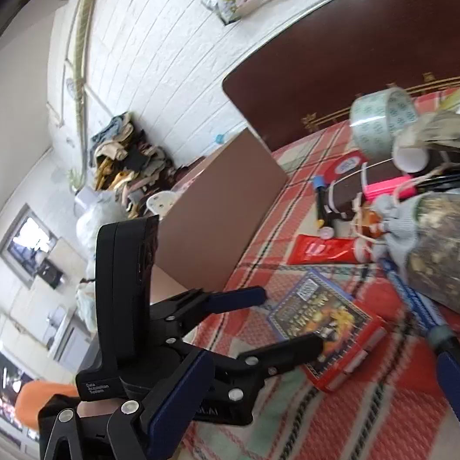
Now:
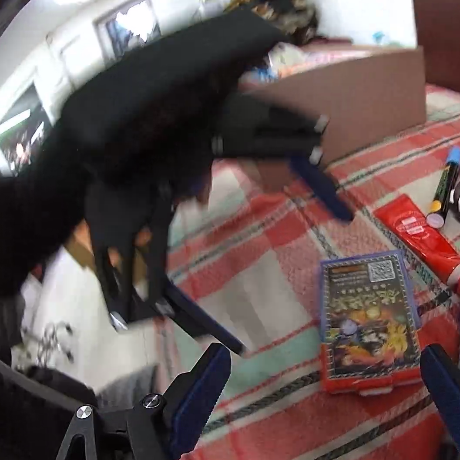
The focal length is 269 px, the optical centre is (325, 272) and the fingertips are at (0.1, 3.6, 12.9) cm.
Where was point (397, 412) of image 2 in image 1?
[387, 365]
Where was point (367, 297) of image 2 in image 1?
[308, 311]
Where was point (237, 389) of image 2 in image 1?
[267, 443]
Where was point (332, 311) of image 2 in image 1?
[291, 338]
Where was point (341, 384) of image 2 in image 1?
[327, 375]
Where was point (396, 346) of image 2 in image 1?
[346, 322]
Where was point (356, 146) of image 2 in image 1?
[252, 232]
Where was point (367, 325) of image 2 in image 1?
[318, 326]
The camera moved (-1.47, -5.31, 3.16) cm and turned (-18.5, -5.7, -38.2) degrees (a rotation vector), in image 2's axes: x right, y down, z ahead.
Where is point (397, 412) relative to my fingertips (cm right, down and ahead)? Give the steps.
Match in image 1: (387, 365)
Lens distortion: too large to triangulate
Estimated depth ≈ 12.9 cm
Right of the camera ≈ 4.0 cm
Down from the camera ≈ 7.7 cm
From the fingertips = (right, down, depth) − fingertips = (4.0, 7.7, 12.9) − (0.1, 3.6, 12.9) = (3.9, 4.1, 0.0) cm
If I closed now, would that point be between the fingertips? no
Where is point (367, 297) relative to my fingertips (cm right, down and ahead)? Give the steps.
Match in image 1: (308, 311)
Lens distortion: small
Corrected for the turn = (308, 311) rotated by (18.5, 5.7, 38.2) degrees = (341, 219)
Disparity in y = 219 − 297 = -78 px
Pixels from centre = 219 − 272 = -53 px
Depth = (focal length × move down − pixels from centre × move ahead) / disparity = (269 × (-5.31) − (-53) × 3.16) / (-78) = (-1428.39 − (-167.48)) / (-78) = -1260.91 / (-78) = 16.2 cm
Right of the camera = (x − centre x) × depth / focal length = (367 − 325) × 16.2 / 269 = 2.5 cm
Down from the camera = (y − centre y) × depth / focal length = (297 − 272) × 16.2 / 269 = 1.5 cm
From the fingertips = (right, down, depth) − fingertips = (2.5, 1.5, 16.2) − (0.1, 3.6, 12.9) = (2.4, -2.1, 3.3) cm
If I closed now, would that point be between the fingertips? no
